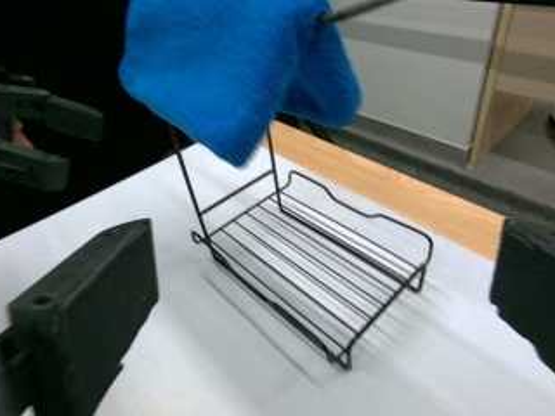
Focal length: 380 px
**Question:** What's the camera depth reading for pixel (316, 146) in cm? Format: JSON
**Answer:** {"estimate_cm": 62.4}

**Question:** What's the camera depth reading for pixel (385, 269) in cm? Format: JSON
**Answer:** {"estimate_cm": 38.6}

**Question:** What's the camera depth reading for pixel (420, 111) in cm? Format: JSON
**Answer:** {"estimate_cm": 152.7}

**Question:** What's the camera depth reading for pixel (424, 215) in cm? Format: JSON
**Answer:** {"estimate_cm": 46.5}

